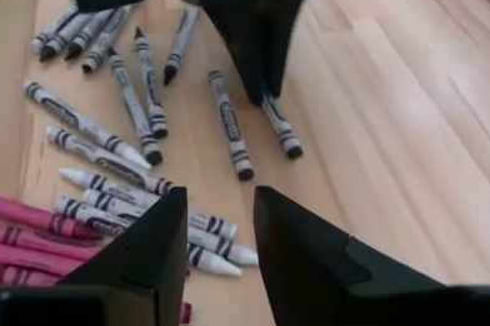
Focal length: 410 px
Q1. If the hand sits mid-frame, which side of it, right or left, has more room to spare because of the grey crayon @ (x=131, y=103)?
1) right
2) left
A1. 1

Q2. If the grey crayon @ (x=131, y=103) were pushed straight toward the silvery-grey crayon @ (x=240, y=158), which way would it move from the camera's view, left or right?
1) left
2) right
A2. 2

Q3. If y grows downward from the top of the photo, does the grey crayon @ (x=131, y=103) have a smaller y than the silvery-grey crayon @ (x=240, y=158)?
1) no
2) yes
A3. 2

